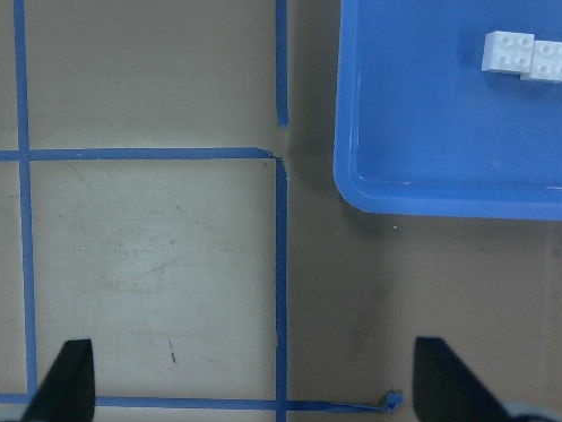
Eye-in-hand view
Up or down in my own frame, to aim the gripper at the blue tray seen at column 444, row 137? Up.
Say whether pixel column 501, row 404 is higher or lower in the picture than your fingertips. Lower.
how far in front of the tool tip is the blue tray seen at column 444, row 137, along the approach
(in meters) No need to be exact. Around 0.32 meters.
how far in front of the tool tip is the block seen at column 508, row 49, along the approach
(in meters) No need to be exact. Around 0.30 meters.
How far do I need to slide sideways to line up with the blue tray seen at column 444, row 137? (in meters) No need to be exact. 0.19 meters right.
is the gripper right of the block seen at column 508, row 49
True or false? False.
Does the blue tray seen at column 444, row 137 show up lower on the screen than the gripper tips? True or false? False.
